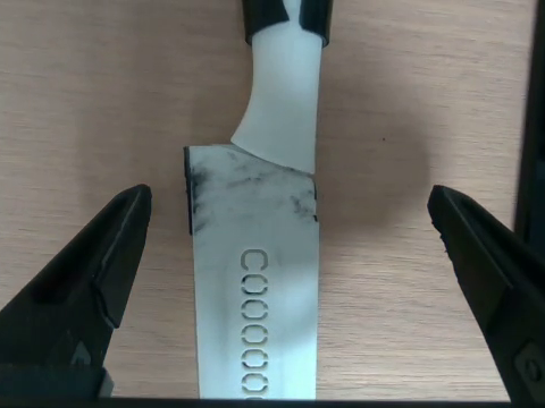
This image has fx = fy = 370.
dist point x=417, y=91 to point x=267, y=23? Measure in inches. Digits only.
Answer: 2.9
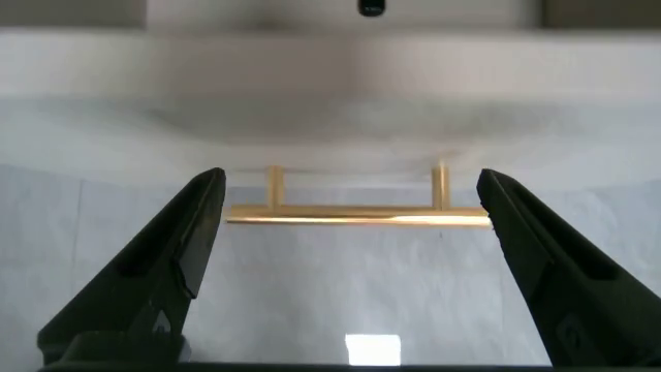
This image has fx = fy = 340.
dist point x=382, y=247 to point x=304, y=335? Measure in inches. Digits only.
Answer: 8.9
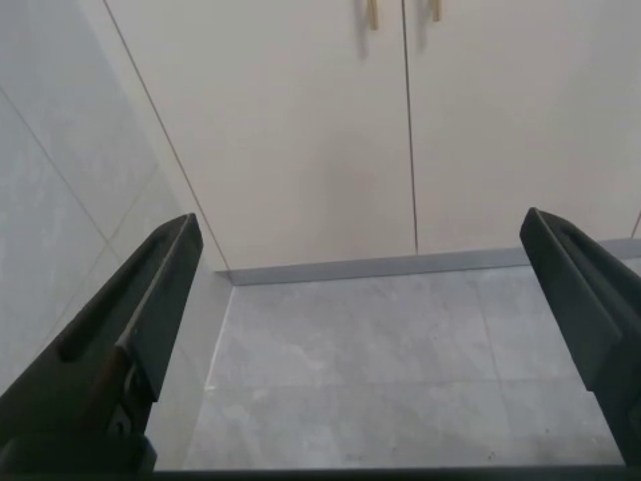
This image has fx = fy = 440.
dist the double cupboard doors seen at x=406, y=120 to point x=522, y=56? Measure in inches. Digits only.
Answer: 7.4
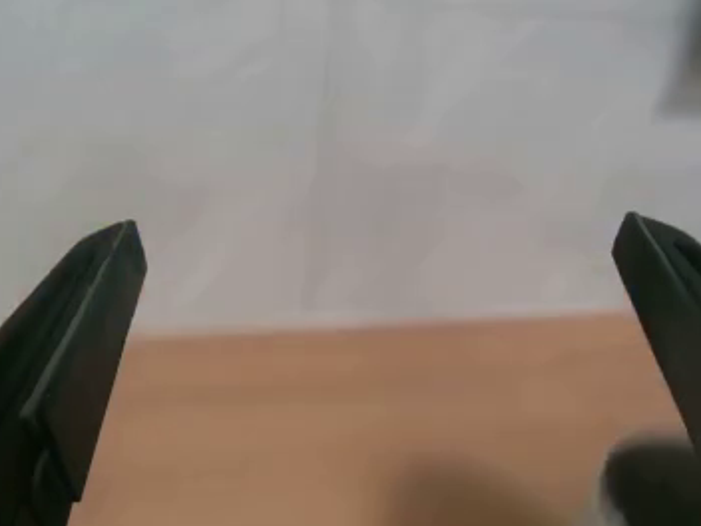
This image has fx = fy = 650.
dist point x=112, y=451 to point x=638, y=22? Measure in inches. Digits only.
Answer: 29.3
